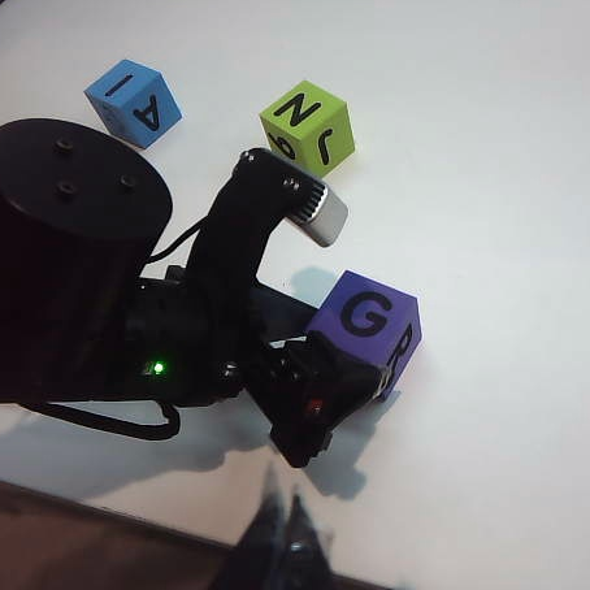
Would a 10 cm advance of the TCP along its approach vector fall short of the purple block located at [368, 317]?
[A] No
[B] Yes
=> [B] Yes
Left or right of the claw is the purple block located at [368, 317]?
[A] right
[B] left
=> [A] right
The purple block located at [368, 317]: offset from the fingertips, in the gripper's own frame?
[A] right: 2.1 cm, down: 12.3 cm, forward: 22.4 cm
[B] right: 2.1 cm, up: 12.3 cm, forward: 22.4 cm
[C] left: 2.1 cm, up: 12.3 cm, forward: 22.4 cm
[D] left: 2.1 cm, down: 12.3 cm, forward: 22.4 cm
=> [A] right: 2.1 cm, down: 12.3 cm, forward: 22.4 cm
